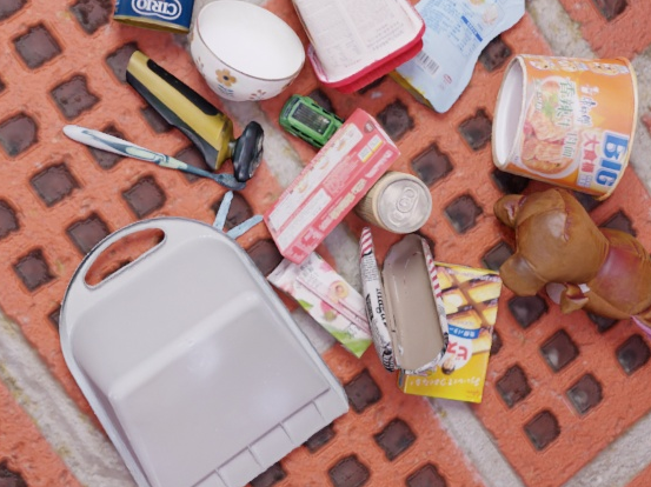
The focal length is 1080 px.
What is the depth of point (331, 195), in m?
1.054
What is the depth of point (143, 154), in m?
1.070
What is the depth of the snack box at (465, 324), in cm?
114.1
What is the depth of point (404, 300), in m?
1.026
